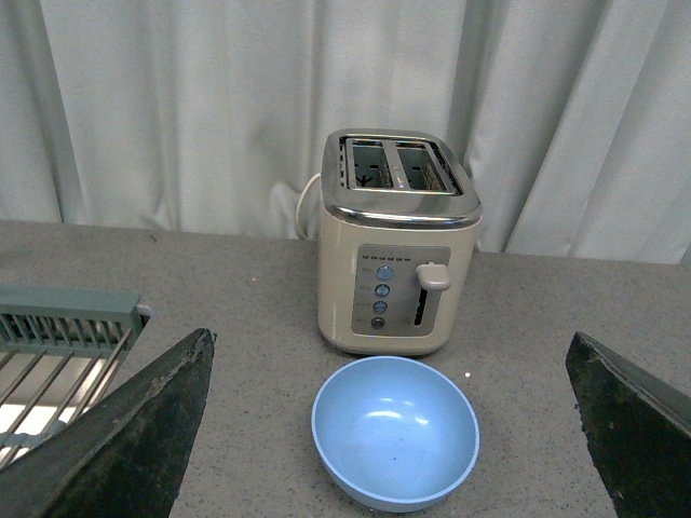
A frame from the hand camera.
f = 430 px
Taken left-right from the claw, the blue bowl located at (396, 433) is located 3.8cm to the right.
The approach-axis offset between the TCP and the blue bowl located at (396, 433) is 18.9cm.
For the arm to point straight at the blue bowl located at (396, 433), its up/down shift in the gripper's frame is 26.8cm down.
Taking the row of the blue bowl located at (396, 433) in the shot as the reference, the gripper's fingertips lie above it.
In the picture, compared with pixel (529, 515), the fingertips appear higher.
